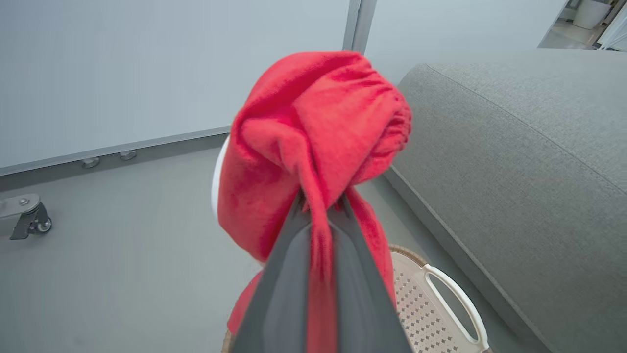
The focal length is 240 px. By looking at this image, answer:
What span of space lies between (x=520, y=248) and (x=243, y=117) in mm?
417

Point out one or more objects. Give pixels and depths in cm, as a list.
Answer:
- shorts (313,146): 8.4 cm
- seat (515,172): 32.5 cm

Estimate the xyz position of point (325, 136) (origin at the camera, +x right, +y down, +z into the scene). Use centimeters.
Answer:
(0.4, -1.1, 8.4)

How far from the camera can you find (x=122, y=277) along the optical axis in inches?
16.96

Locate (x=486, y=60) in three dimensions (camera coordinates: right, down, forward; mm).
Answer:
(311, -196, 426)

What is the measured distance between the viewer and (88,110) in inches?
18.81

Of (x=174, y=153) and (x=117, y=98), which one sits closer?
(x=117, y=98)

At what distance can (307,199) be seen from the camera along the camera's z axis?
7.8cm

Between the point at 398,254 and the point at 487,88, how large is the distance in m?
0.299

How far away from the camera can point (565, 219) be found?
283 millimetres

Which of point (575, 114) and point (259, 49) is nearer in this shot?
point (575, 114)

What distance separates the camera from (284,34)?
551mm

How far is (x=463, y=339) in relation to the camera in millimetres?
300

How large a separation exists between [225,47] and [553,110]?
590mm

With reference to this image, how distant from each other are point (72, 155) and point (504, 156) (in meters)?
0.837

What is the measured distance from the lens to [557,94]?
34.6 cm

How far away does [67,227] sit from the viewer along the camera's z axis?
483 mm

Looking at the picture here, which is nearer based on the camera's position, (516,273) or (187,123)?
(516,273)
